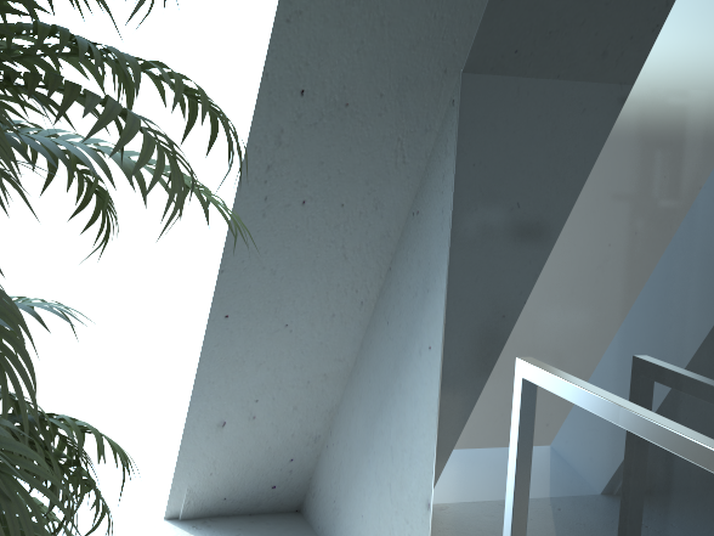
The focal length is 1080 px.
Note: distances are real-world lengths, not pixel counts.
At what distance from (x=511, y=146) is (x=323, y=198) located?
0.56 meters

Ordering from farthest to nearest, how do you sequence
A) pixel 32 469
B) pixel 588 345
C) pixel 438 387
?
pixel 438 387 → pixel 588 345 → pixel 32 469

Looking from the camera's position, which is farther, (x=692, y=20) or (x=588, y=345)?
(x=588, y=345)

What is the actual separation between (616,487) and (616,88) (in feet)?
2.14

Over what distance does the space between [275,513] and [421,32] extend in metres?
1.79

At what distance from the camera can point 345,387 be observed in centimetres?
307

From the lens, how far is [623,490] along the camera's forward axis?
175cm

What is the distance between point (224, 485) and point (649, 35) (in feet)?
6.81

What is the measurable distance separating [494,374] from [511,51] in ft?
2.12

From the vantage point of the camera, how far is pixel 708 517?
155 centimetres

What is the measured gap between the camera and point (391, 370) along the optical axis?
272 cm

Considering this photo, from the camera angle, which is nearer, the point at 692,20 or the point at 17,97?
the point at 17,97

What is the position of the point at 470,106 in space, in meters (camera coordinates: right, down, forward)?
(0.24, -0.35, 2.30)

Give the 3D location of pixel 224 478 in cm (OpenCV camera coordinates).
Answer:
(-40, 63, 325)

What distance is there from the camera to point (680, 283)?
1615 mm

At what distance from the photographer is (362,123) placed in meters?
2.39

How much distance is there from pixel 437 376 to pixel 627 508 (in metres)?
0.77

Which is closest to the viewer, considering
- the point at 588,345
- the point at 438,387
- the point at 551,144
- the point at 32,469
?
the point at 32,469

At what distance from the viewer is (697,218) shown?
5.18ft

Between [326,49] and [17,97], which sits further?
[326,49]

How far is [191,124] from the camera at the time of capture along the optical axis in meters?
1.29

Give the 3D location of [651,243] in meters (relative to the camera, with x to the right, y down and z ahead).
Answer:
(0.46, -0.04, 1.68)

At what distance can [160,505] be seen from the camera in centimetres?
338
